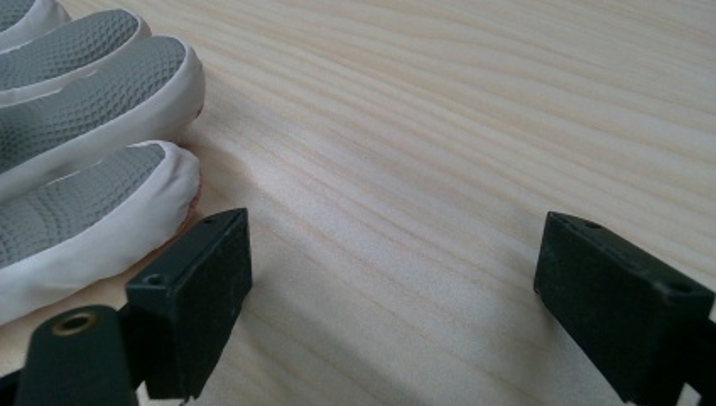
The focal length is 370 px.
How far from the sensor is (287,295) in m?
0.101

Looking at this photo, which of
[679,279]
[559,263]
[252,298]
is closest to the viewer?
[679,279]

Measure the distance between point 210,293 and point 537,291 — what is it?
83 millimetres

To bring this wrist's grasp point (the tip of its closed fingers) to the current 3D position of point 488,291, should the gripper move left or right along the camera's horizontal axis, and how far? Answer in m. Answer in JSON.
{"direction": "right", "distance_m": 0.027}

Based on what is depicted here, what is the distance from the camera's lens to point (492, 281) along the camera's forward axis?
4.03 inches

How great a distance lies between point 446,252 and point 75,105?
0.107 m

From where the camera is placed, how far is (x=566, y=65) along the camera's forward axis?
14.5 cm

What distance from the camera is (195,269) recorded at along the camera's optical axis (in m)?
0.063

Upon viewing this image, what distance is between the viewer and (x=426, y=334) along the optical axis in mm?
96

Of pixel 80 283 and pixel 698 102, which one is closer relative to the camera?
pixel 80 283

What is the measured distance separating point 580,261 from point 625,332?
0.015m

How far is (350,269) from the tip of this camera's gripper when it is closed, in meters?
0.018

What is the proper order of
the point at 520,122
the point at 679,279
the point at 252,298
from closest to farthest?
the point at 679,279, the point at 252,298, the point at 520,122

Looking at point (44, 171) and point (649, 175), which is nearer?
point (44, 171)

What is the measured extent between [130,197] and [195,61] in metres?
0.040

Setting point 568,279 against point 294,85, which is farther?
point 294,85

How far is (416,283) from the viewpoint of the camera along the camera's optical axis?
4.04 inches

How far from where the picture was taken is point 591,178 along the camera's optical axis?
0.390 ft

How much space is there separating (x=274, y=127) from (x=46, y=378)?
98 millimetres

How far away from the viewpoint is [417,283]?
0.336 ft

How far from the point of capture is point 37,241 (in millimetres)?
82

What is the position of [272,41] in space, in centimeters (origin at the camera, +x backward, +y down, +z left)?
(-15.2, -6.7, 3.5)

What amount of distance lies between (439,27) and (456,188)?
0.080 m

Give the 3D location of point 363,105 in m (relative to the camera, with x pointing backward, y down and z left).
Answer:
(-0.135, -0.036, -0.002)

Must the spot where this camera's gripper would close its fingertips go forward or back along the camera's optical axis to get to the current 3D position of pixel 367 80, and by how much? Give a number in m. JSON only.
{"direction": "forward", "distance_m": 0.029}

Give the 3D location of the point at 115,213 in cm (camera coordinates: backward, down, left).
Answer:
(-8.6, 0.3, 5.7)

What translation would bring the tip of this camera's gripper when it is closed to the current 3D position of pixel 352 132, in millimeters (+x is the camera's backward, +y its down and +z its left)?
(-16, -31, 11)
